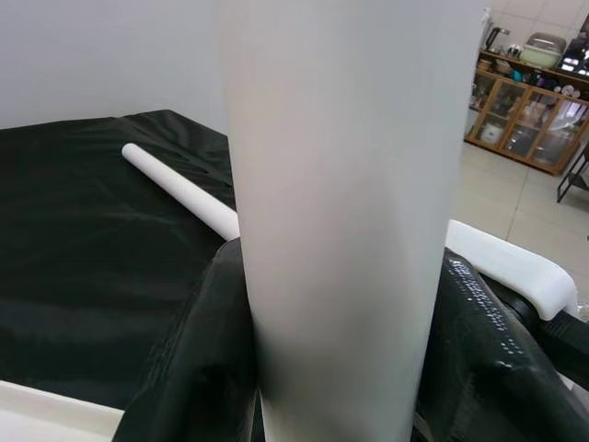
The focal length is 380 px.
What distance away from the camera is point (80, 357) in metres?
0.275

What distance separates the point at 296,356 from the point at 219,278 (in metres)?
0.019

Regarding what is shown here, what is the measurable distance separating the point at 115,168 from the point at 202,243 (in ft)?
0.682

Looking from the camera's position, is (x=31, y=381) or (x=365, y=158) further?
(x=31, y=381)

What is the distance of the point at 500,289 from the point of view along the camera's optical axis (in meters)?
0.100

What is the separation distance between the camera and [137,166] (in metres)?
0.518

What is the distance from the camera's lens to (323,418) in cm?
6.5

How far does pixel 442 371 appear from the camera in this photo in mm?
61

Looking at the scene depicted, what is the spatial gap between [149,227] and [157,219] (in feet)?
0.061

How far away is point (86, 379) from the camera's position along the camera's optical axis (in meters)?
0.261

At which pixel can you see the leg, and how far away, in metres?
(340, 231), 0.053 metres

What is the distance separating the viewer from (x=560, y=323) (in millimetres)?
94

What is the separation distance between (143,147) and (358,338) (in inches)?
24.33

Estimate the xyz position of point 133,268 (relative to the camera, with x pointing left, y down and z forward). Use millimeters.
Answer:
(161, 47, 368)

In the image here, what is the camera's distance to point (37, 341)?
280mm

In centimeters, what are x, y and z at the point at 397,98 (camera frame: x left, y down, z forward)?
(-1.4, -1.7, 5.2)

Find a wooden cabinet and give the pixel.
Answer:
(525,114)

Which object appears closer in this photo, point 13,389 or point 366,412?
point 366,412
